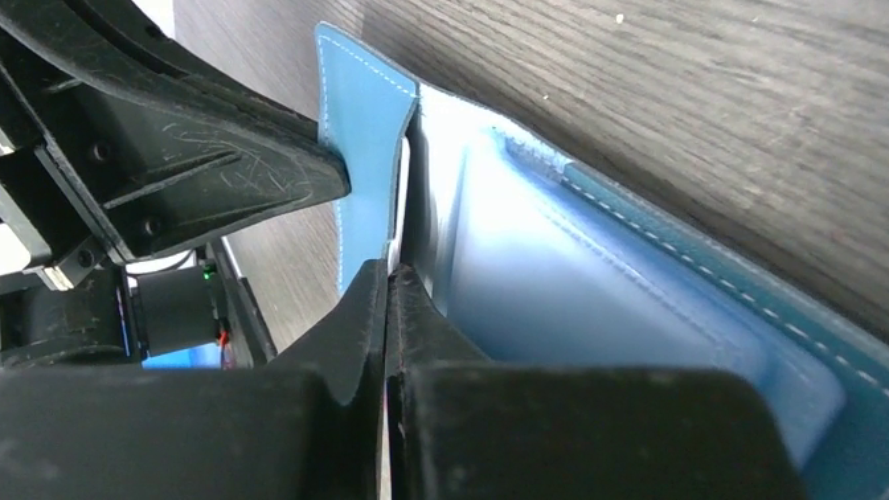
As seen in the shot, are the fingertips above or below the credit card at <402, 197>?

below

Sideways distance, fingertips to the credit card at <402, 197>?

right 0.5 cm

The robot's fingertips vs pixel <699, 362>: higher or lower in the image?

higher

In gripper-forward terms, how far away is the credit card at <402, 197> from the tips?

around 1.5 cm

